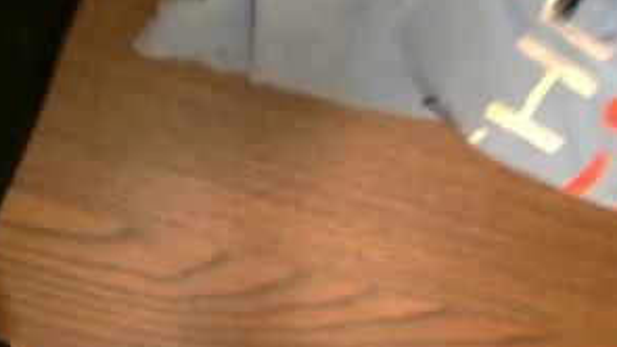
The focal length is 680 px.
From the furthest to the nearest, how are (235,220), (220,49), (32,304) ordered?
(32,304) > (235,220) > (220,49)

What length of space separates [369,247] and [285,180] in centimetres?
4.4

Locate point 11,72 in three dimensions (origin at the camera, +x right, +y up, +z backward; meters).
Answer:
(-0.098, 0.034, -0.229)

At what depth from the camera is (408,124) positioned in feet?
0.806

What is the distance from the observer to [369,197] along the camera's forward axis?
26.1 cm

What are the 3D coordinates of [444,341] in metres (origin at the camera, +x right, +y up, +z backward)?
(0.059, -0.072, -0.293)

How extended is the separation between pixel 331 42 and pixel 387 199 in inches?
2.61

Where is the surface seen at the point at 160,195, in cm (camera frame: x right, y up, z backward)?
(-5.6, -0.8, -26.3)

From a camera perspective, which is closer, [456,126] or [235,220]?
[456,126]

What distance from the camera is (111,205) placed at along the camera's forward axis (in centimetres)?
26.6

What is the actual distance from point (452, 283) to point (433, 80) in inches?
3.63

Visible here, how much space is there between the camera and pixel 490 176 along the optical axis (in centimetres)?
25.6

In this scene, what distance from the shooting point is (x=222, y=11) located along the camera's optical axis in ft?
0.745

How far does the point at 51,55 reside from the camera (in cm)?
23.2

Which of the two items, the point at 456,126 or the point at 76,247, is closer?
the point at 456,126

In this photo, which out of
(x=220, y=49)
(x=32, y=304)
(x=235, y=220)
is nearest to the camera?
(x=220, y=49)

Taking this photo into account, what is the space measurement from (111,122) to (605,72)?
6.94 inches

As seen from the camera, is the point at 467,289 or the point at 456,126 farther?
the point at 467,289

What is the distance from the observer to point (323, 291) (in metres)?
0.283

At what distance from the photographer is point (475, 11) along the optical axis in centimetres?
22.3

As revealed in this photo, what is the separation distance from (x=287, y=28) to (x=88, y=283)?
136 mm

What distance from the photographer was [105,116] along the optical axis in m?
0.248

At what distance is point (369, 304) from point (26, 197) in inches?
5.57
